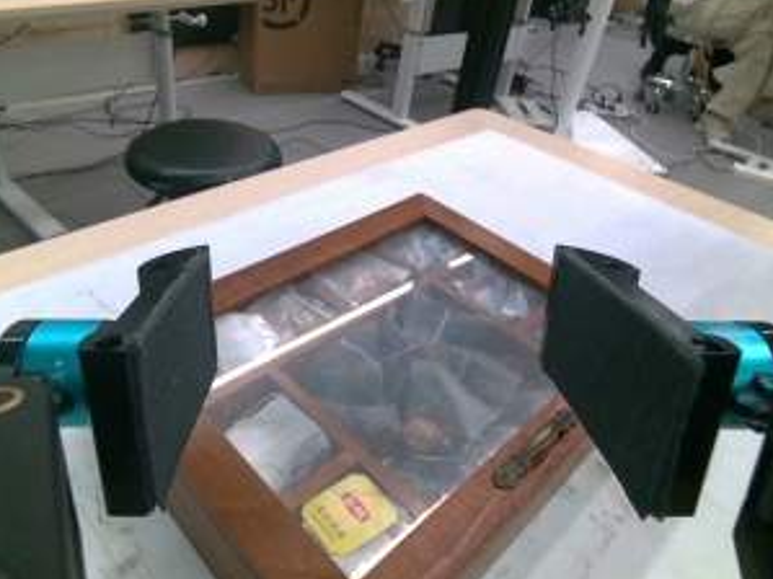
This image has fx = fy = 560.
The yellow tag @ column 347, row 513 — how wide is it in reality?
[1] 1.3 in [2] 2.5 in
[1]
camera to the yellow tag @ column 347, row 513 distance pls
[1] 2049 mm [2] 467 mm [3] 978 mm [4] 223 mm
[4]
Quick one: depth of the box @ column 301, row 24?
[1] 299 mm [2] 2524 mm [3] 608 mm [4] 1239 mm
[2]
